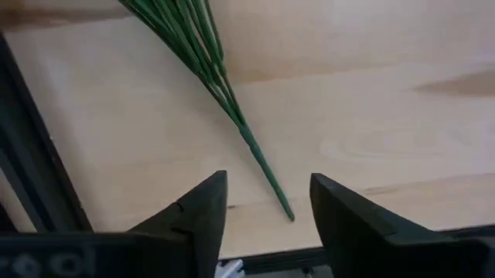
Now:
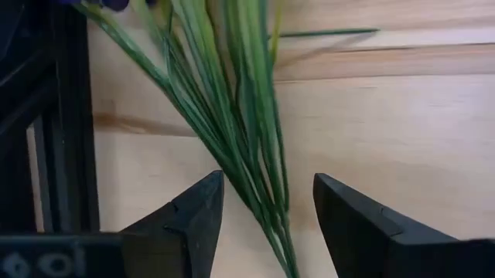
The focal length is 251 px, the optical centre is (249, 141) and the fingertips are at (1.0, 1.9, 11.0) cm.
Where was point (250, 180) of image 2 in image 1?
[187, 46]
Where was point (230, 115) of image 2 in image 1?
out of view
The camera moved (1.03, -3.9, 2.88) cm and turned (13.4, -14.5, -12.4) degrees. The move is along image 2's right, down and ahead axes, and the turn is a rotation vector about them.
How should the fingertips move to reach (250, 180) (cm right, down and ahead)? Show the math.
In image 1: (187, 46)
Lens distortion: small
Corrected for the turn = (187, 46) rotated by (-13.4, 14.5, 12.4) degrees = (267, 106)
Parallax in y = 106 − 180 = -74 px
Pixels from centre = 106 − 141 = -35 px
Depth = (focal length × move down − pixels from centre × move ahead) / parallax = (251 × (-3.9) − (-35) × 2.88) / (-74) = (-978.9 − (-100.8)) / (-74) = -878.1 / (-74) = 11.9 cm
Right of the camera = (x − centre x) × depth / focal length = (250 − 249) × 11.9 / 251 = 0.0 cm
Down from the camera = (y − centre y) × depth / focal length = (180 − 141) × 11.9 / 251 = 1.8 cm
Offset = (right, down, depth) − fingertips = (0.0, 1.8, 11.9) − (1.0, 1.9, 11.0) = (-1.0, -0.1, 0.9) cm
Between the fingers? maybe
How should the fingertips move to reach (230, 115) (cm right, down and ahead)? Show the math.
In image 1: out of view, so can't triangulate
Depth ≈ 11.8 cm
Right of the camera = (x − centre x) × depth / focal length = (230 − 249) × 11.8 / 251 = -0.9 cm
Down from the camera = (y − centre y) × depth / focal length = (115 − 141) × 11.8 / 251 = -1.2 cm
Offset = (right, down, depth) − fingertips = (-0.9, -1.2, 11.8) − (1.0, 1.9, 11.0) = (-1.9, -3.1, 0.8) cm
Between the fingers? no
